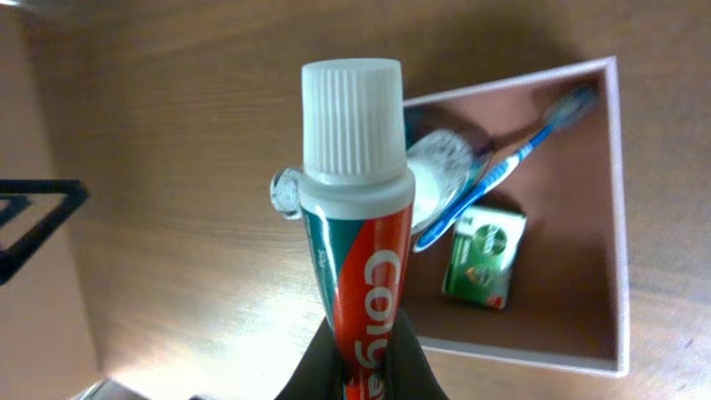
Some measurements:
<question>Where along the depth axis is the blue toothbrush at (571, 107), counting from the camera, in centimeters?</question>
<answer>roughly 27.0 centimeters</answer>
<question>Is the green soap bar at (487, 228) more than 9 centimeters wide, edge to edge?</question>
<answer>no</answer>
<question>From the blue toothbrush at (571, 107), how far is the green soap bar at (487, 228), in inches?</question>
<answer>roughly 4.5 inches</answer>
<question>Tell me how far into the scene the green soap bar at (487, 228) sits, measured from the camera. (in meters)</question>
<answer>roughly 0.307 meters</answer>
